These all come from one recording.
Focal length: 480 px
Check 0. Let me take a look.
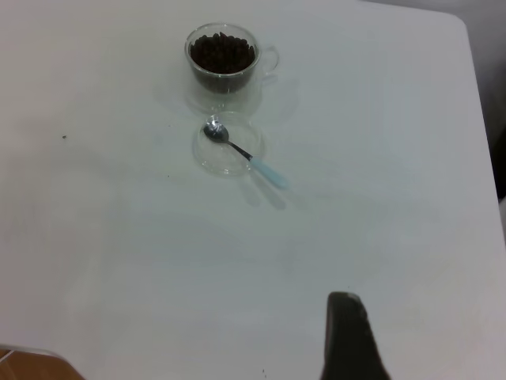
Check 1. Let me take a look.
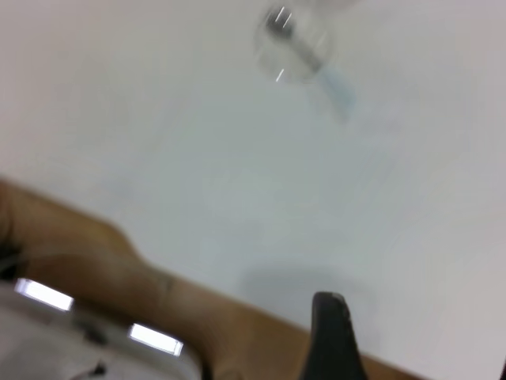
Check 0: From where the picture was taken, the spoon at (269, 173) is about 55.5 cm away.
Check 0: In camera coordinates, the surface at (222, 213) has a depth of 52.3 cm.
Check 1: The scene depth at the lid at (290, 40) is 52.1 cm.
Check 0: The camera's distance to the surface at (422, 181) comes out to 56.2 cm.
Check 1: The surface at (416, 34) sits 52.6 cm from the camera.
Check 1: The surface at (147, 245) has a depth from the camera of 50.2 cm.
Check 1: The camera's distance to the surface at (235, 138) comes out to 51.4 cm.
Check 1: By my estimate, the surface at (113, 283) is 49.7 cm from the camera.
